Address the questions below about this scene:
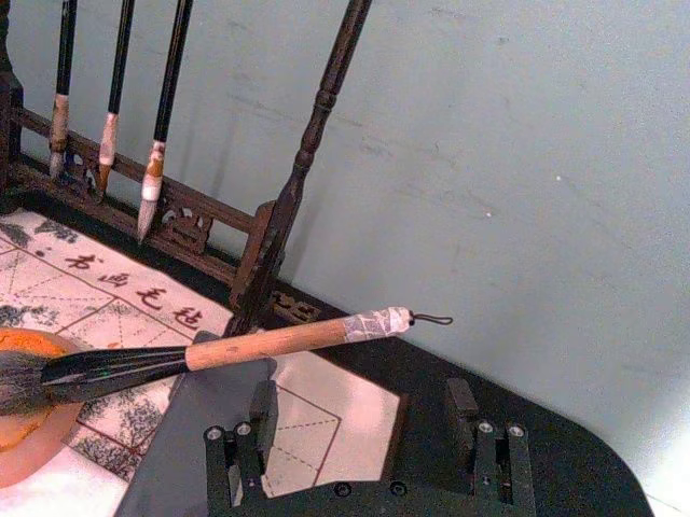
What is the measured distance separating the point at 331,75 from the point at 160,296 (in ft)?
0.756

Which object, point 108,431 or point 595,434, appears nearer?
point 108,431

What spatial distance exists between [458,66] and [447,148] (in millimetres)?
67

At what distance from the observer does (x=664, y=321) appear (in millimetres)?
375

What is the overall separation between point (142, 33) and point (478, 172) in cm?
35.2

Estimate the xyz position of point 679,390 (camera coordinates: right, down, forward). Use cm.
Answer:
(31.5, 12.3, 39.3)

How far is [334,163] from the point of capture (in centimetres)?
40.9

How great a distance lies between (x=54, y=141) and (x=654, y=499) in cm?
65.2

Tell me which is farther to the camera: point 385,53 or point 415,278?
point 415,278

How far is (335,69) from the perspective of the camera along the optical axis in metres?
0.259

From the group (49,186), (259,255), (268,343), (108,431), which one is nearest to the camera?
(268,343)

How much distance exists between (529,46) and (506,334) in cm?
25.9

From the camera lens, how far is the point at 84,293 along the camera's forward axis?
1.099 feet

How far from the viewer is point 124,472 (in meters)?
0.229

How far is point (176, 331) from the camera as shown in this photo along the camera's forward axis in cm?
33.4

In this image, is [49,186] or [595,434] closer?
[49,186]

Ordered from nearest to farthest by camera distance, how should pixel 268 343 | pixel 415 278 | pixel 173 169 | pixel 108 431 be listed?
pixel 268 343 → pixel 108 431 → pixel 415 278 → pixel 173 169

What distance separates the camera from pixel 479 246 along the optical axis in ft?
1.305

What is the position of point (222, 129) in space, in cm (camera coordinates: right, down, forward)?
(-12.2, -13.1, 43.0)

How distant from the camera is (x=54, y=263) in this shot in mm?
353

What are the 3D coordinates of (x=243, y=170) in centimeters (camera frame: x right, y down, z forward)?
(-10.3, -9.1, 43.8)

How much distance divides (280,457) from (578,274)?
29.8 cm

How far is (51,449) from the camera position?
219 millimetres
